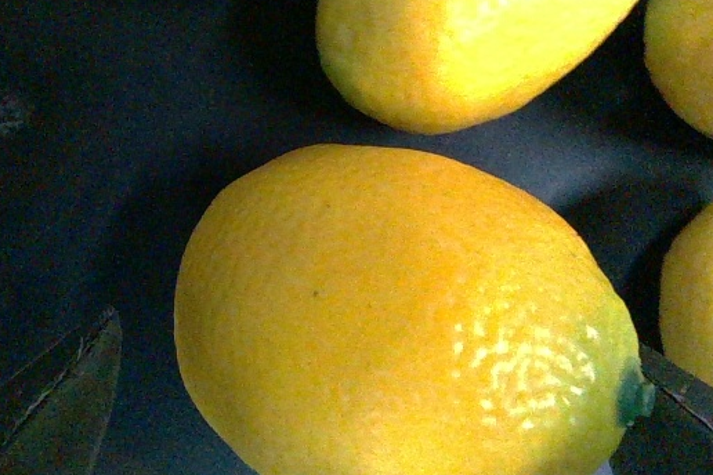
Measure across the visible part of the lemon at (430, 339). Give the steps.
Real size ≈ 7.5 cm
Opposite edges: (176, 297), (642, 374)
Size in pixels = sqrt((642 - 176)^2 + (374 - 297)^2) = 472 px
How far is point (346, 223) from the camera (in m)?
0.085
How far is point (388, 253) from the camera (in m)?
0.080
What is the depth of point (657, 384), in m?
0.081
